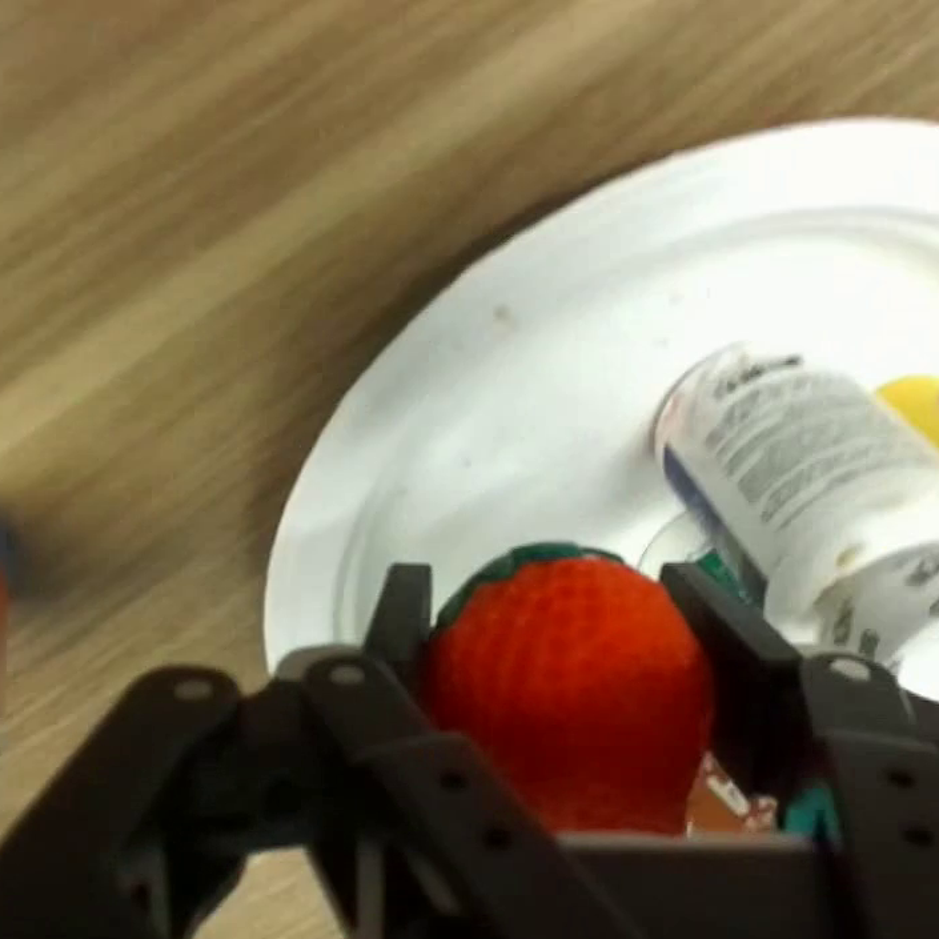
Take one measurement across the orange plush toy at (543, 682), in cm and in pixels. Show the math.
Real size ≈ 4.4 cm
Endpoints: (428, 651), (708, 727)
Size in pixels = √((708 − 428)² + (727 − 651)²) = 290 px
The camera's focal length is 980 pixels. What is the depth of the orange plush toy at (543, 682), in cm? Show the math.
Distance from the camera = focal length × real size ÷ size in pixels = 980 × 4.4 ÷ 290 = 14.9 cm
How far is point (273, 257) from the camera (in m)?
0.188
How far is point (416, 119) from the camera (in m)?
0.178
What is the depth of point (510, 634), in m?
0.150
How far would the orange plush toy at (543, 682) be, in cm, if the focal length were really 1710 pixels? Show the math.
Distance from the camera = focal length × real size ÷ size in pixels = 1710 × 4.4 ÷ 290 = 25.9 cm
